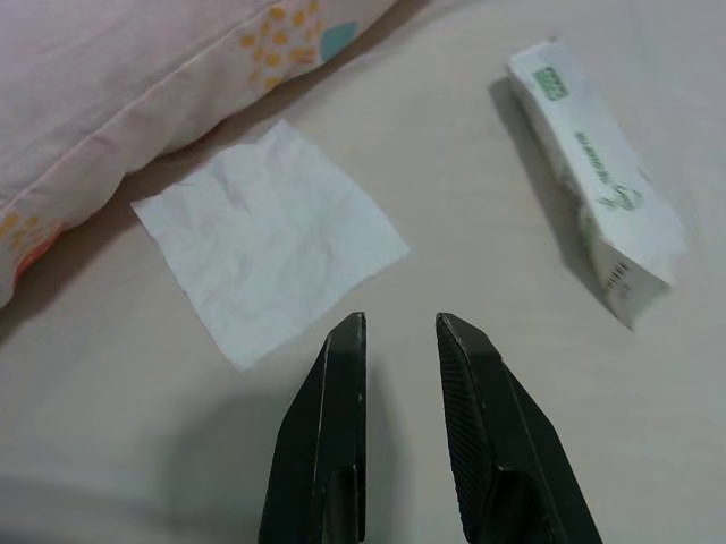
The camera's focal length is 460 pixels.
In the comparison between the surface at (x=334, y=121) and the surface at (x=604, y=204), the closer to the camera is the surface at (x=604, y=204).
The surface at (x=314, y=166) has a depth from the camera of 24.5 centimetres.
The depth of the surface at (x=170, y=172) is 23.9 centimetres.
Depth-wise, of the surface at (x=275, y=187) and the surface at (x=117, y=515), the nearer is the surface at (x=117, y=515).
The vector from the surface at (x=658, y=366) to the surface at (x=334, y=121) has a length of 20.1 centimetres.
